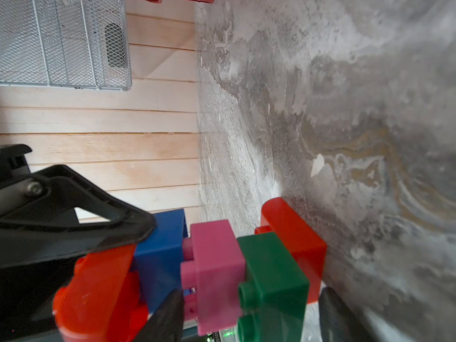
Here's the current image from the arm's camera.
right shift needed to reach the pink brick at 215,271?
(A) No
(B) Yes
(A)
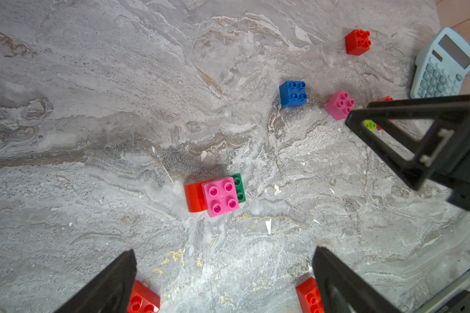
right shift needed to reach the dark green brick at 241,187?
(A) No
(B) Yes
(B)
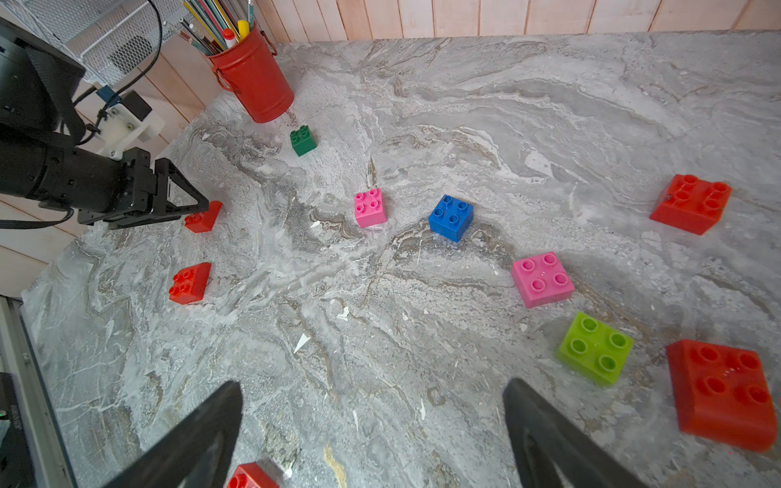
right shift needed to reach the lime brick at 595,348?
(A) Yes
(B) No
(A)
